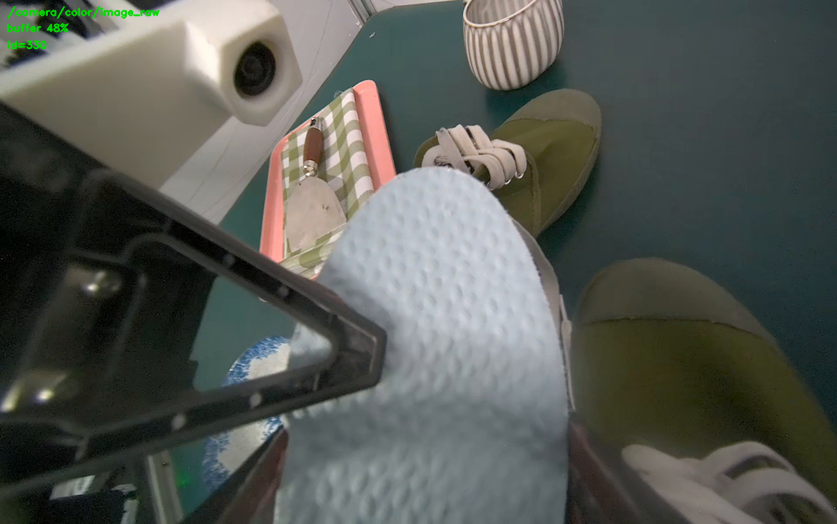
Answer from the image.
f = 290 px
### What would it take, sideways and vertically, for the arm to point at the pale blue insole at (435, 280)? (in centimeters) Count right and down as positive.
[-0.1, -4.4]

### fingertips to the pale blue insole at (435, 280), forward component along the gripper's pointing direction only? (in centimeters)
1.2

